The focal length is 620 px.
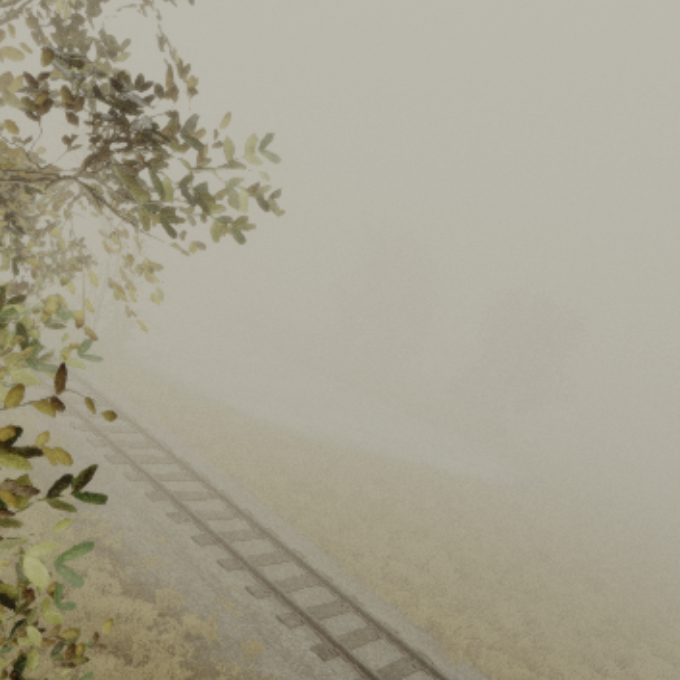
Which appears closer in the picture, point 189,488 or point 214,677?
point 214,677

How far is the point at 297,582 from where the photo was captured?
1286 cm

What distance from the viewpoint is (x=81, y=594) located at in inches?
419

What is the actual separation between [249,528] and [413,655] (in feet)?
17.0

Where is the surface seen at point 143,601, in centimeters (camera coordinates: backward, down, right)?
(-1094, 496, -371)

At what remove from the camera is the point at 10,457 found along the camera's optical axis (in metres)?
1.85

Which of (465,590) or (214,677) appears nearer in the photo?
(214,677)

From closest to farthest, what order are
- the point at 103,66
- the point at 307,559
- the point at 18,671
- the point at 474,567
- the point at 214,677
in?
the point at 18,671
the point at 103,66
the point at 214,677
the point at 307,559
the point at 474,567

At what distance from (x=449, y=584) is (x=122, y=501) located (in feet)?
30.4

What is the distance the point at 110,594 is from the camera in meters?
10.8

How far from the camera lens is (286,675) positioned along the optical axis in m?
9.93

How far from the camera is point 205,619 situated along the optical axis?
35.4 feet

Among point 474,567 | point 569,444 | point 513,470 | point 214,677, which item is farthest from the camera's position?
point 569,444

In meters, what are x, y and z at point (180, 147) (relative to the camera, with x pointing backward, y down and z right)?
(-3.27, -0.92, -0.79)

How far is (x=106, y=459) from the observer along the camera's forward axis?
614 inches

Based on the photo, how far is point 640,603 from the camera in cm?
2183

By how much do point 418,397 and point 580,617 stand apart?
106 ft

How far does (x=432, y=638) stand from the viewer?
43.7 ft

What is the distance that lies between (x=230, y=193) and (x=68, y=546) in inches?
424

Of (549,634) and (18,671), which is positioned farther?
(549,634)

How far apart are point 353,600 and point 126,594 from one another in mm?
4727
